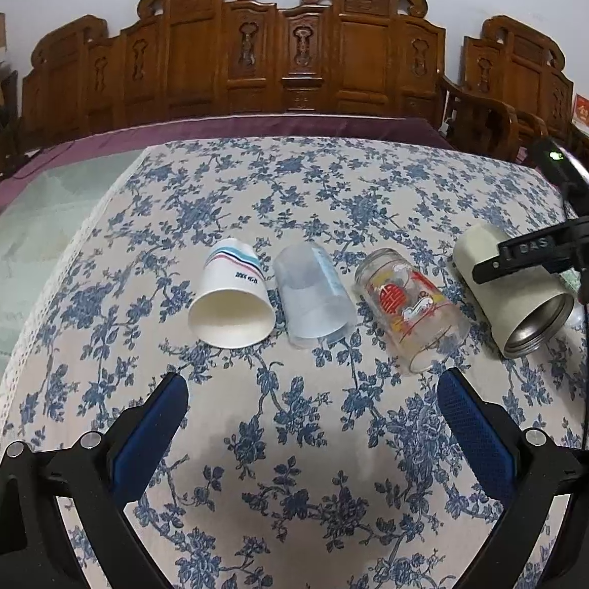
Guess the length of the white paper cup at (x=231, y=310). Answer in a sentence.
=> It measures roughly 9.4 centimeters.
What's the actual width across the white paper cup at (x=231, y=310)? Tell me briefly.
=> Somewhere near 6.2 centimeters.
